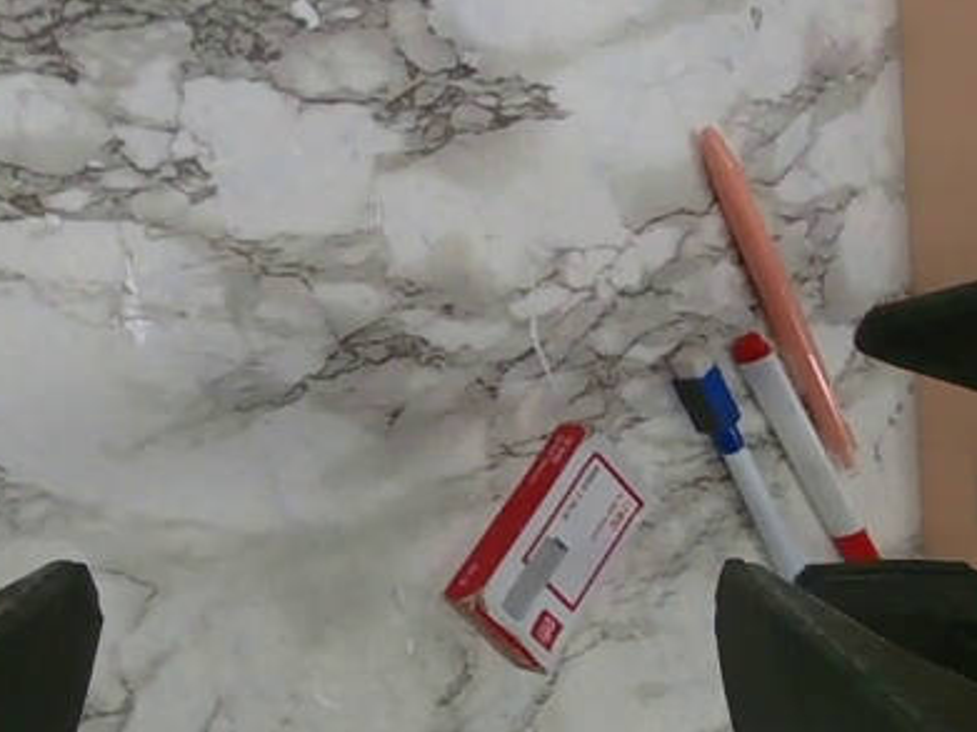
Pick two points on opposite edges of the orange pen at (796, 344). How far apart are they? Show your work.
True size: about 14.1 cm
Endpoints: (707, 127), (846, 467)
Size in the image = sqrt((846 - 707)^2 + (467 - 127)^2) = 367 px
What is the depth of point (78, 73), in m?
0.259
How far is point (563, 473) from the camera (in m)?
0.340
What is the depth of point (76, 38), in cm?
25.8
